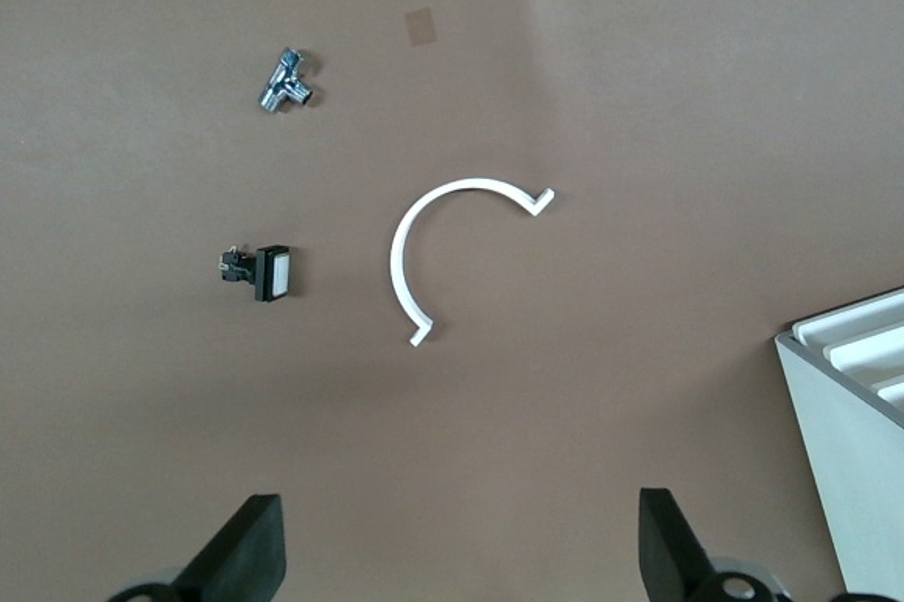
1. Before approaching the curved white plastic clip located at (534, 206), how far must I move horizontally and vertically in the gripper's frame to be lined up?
Right: 39 mm, then up: 92 mm.
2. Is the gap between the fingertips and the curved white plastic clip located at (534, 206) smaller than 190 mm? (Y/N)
N.
